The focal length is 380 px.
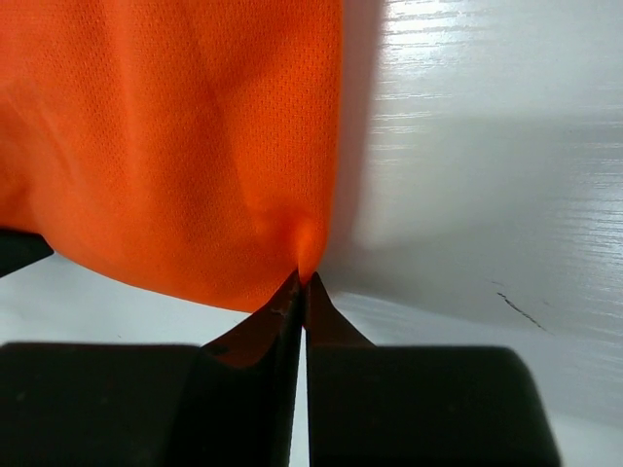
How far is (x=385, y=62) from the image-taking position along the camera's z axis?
0.356ft

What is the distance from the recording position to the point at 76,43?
120mm

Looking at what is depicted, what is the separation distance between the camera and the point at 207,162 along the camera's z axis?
13.1cm

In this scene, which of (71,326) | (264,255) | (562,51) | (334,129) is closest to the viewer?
(562,51)

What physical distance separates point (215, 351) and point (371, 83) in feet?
0.28

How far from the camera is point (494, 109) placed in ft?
0.34

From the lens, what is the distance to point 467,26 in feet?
0.32

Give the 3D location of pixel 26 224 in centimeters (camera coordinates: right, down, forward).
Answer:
(-15.6, -0.5, 20.4)

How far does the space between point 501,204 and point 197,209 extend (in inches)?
4.08

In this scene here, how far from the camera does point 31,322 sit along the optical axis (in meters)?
0.31

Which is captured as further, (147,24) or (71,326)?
(71,326)

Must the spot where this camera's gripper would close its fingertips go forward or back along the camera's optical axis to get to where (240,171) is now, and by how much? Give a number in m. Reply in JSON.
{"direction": "back", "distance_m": 0.019}

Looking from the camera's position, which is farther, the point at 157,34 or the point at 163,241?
the point at 163,241

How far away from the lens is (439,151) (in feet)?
0.38

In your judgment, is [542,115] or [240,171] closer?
[542,115]

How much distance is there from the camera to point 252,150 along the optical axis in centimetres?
12.3

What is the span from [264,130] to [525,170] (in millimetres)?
78

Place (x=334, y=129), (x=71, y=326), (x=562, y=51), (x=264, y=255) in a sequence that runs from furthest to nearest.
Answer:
(x=71, y=326) → (x=264, y=255) → (x=334, y=129) → (x=562, y=51)

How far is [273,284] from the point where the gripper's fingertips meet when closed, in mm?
13

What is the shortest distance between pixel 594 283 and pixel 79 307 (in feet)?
0.96

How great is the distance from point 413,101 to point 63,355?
0.344 ft

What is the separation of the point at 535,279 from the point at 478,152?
0.05 m

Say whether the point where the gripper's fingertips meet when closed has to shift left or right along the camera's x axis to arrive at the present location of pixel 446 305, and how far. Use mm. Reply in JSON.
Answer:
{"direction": "right", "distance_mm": 54}

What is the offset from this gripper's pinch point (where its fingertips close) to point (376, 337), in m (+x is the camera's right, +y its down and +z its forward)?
(0.031, 0.025, 0.012)

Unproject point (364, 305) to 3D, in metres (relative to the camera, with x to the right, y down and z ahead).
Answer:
(0.020, 0.030, 0.156)

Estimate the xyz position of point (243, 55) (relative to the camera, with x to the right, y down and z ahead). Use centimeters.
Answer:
(-2.0, -5.0, 10.7)

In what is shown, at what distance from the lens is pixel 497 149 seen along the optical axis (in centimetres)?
10.7
